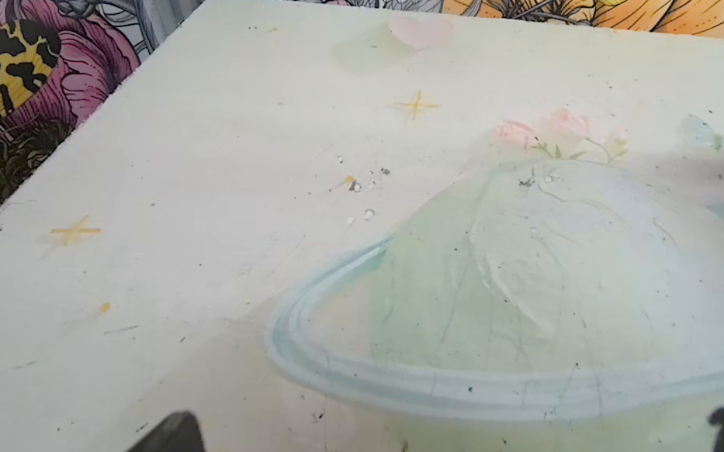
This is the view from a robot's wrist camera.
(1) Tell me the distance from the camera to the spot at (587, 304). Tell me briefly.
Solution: Close to 23.4 centimeters.
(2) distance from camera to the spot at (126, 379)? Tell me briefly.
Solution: I'd estimate 24.2 centimeters.
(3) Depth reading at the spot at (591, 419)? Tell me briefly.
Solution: About 20.4 centimeters.
